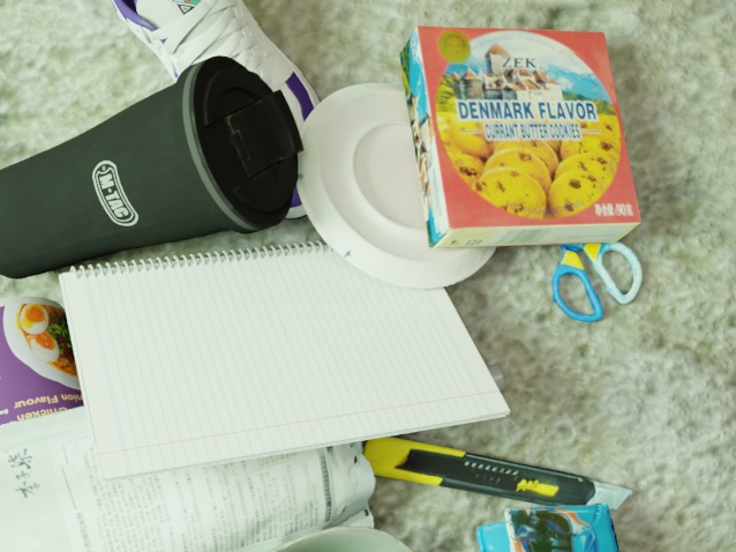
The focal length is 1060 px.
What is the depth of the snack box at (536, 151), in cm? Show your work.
Edge pixels: (413, 137), (624, 137)
True size ≈ 14.3 cm
Size in pixels = 624 - 413 = 211 px
Depth = focal length × true size / size in pixels = 1060 × 14.3 / 211 = 71.8 cm
